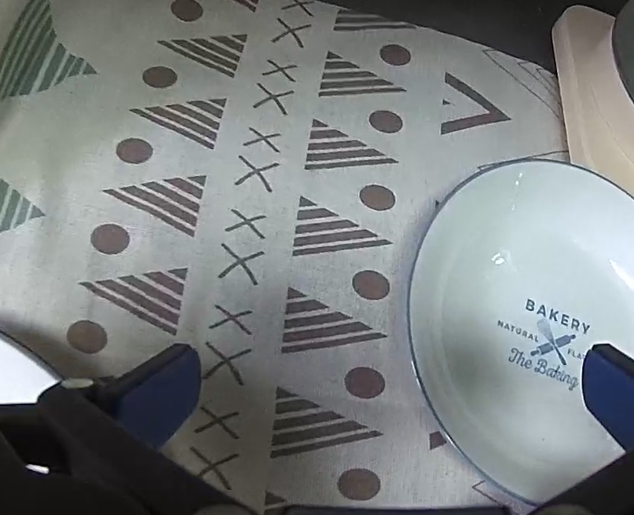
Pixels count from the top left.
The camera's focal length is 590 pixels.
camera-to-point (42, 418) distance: 8.9 cm
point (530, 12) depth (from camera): 35.0 cm
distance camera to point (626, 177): 29.5 cm
